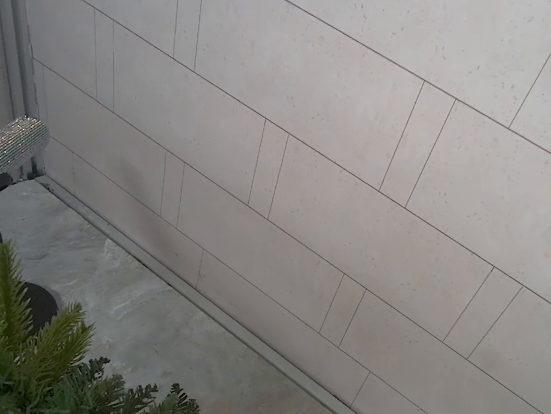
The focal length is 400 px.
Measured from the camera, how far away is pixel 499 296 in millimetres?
413

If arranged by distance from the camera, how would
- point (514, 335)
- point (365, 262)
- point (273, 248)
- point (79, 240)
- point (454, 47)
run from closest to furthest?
1. point (454, 47)
2. point (514, 335)
3. point (365, 262)
4. point (273, 248)
5. point (79, 240)

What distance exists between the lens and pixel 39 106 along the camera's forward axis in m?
0.853

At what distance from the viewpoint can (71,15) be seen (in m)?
0.709

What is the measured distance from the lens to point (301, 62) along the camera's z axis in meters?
0.483

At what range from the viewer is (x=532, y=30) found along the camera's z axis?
32.2 centimetres

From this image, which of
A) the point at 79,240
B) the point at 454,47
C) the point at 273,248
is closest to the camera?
the point at 454,47

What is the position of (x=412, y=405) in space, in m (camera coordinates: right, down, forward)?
(0.201, 0.273, 0.546)

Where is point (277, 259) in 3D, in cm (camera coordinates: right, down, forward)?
(0.8, 7.5, 61.7)

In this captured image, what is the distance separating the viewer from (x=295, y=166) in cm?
53.9

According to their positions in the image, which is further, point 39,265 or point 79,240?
point 79,240

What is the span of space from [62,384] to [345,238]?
0.336m

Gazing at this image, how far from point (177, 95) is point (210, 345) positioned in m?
0.349

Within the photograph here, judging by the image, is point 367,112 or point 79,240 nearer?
point 367,112

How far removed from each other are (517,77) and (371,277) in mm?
287

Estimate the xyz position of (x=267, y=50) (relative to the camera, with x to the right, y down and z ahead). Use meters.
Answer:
(-0.003, -0.170, 0.507)

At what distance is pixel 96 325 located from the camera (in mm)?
659

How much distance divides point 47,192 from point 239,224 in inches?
16.16

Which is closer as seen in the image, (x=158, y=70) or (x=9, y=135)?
(x=9, y=135)

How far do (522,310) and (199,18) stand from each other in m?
0.513

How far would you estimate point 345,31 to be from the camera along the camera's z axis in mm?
437

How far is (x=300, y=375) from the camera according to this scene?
0.643 meters

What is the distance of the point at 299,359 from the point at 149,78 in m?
0.455
